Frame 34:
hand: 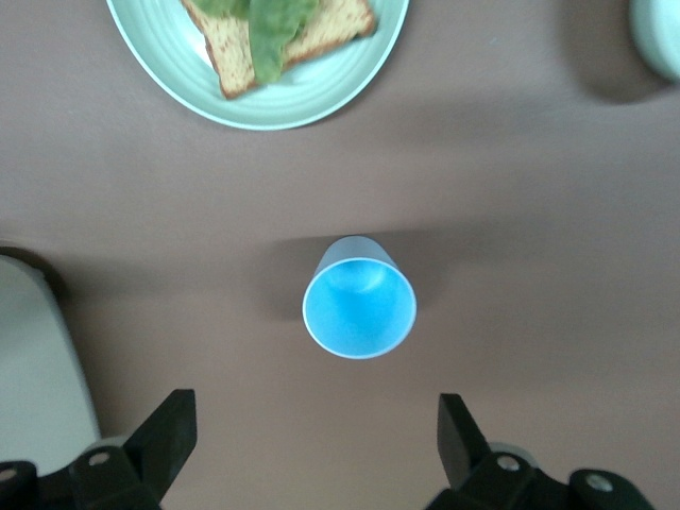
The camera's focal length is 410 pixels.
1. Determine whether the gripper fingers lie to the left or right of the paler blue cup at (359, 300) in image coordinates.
Left
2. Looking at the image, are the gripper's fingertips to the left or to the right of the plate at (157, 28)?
Right
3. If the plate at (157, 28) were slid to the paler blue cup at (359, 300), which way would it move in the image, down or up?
Down
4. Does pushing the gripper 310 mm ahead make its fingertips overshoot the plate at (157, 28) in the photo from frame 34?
Yes
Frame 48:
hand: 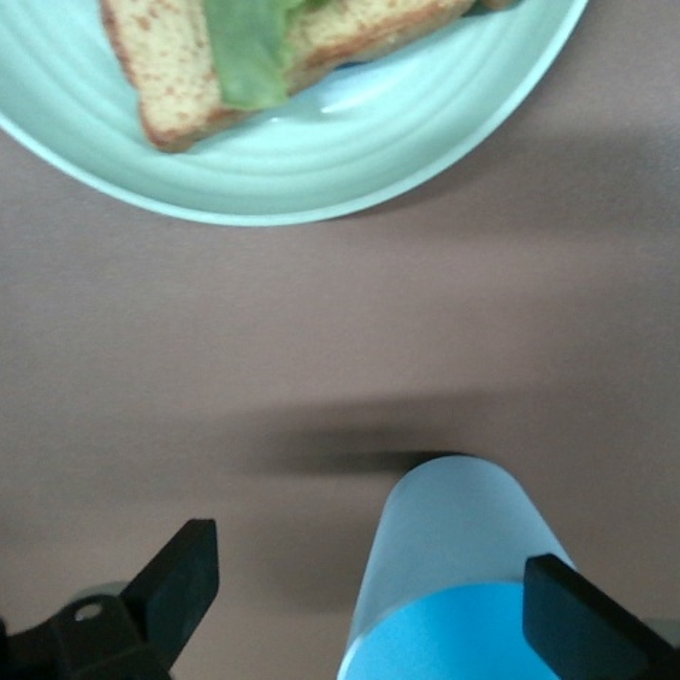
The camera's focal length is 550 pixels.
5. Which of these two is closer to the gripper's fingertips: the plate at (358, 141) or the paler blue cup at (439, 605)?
The paler blue cup
